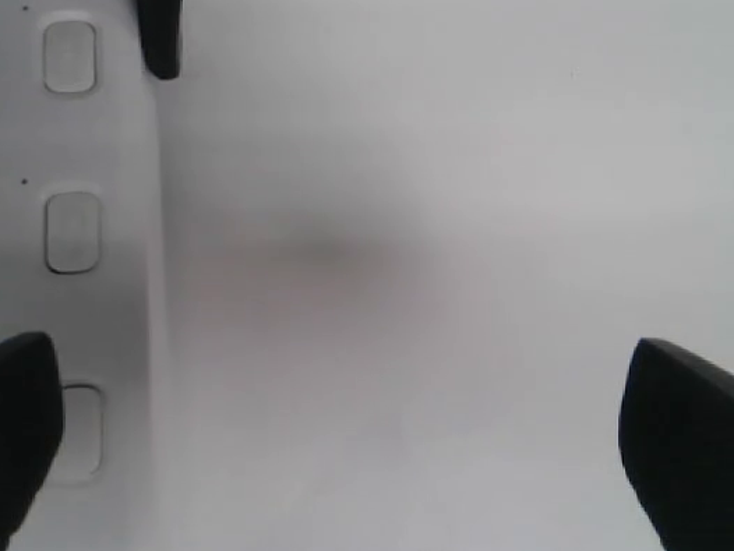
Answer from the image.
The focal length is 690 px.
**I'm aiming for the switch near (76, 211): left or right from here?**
left

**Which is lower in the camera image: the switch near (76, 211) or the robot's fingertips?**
the robot's fingertips

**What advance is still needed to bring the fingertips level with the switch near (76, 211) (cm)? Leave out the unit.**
4.5

